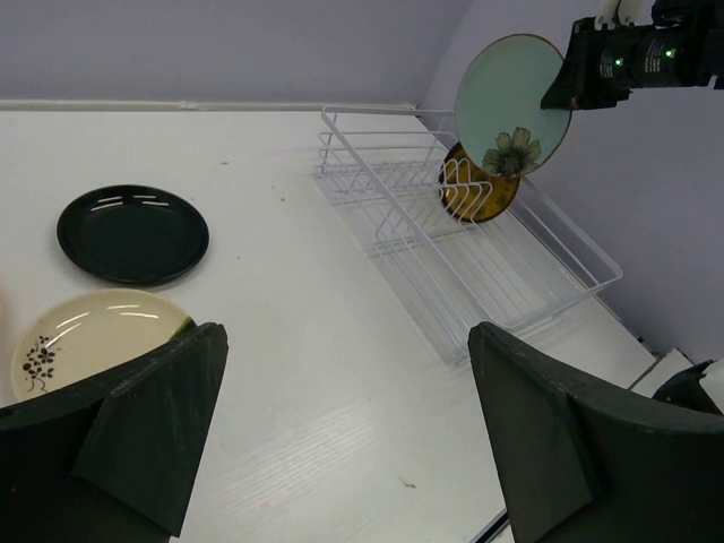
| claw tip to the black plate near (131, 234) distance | 42.7 cm |
